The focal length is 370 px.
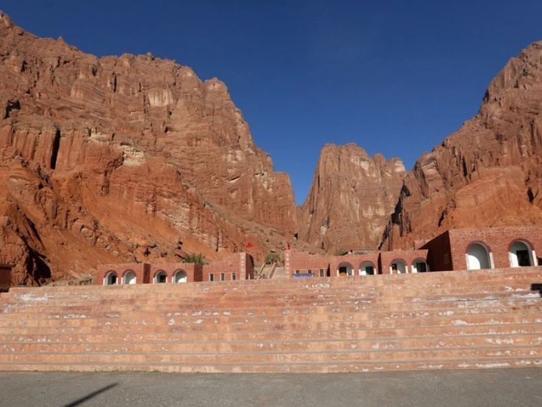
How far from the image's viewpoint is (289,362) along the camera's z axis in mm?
7368

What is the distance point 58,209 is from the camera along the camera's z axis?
4053cm

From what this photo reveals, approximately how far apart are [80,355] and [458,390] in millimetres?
7696

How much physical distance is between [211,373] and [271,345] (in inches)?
56.1

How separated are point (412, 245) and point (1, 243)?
6361cm

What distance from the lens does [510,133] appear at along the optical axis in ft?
242

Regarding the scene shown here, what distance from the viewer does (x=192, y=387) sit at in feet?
20.4

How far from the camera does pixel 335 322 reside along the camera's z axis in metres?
8.70

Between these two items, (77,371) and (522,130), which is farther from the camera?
(522,130)

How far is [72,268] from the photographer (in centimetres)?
3471

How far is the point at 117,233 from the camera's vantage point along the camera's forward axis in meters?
46.3

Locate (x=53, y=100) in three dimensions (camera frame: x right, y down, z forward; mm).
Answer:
(-41279, -19576, 71397)

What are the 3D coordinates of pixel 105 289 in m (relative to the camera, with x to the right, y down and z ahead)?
(-5.32, 2.77, 12.10)

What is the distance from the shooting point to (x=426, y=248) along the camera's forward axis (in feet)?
87.6

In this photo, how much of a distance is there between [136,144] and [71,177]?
1397cm

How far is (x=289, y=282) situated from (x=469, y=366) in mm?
5840

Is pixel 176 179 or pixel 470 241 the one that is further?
pixel 176 179

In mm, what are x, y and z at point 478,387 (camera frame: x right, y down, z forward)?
(3148, 2778, 5555)

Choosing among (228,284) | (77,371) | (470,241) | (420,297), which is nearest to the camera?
(77,371)

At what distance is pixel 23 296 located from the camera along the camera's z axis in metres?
12.0

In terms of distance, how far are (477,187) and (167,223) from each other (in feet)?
175

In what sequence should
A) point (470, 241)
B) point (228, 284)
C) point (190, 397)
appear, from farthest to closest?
point (470, 241), point (228, 284), point (190, 397)

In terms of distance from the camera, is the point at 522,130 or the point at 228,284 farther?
the point at 522,130
